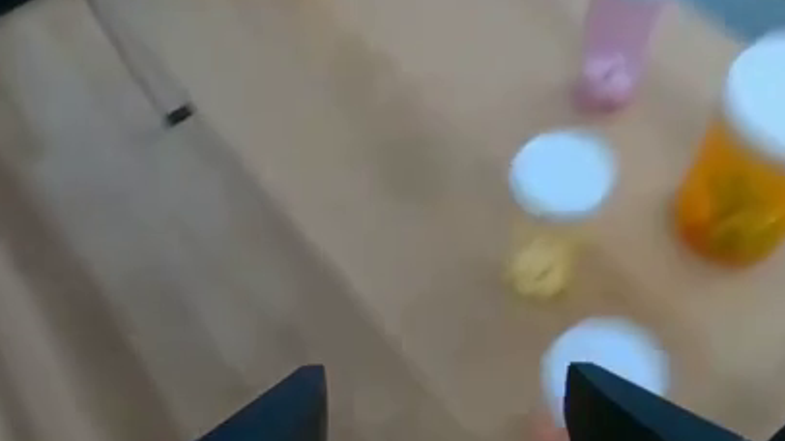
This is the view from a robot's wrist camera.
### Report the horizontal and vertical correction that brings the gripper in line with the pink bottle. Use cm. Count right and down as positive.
(+6, -6)

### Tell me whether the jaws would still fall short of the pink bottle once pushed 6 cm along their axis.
Yes

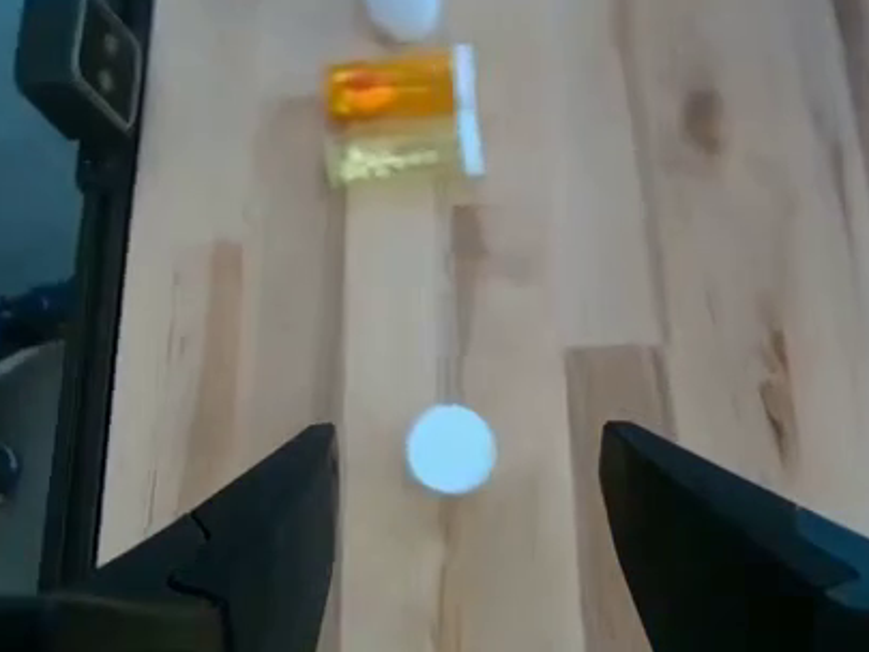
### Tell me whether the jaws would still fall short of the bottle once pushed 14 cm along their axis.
No

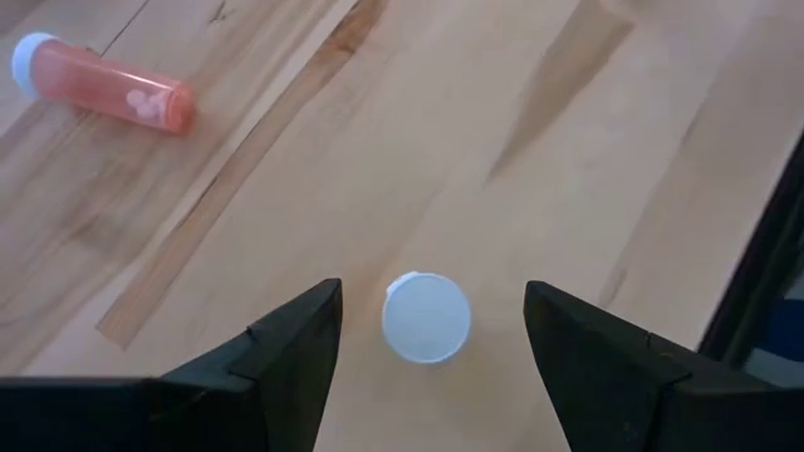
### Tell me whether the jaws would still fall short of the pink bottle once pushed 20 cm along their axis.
No

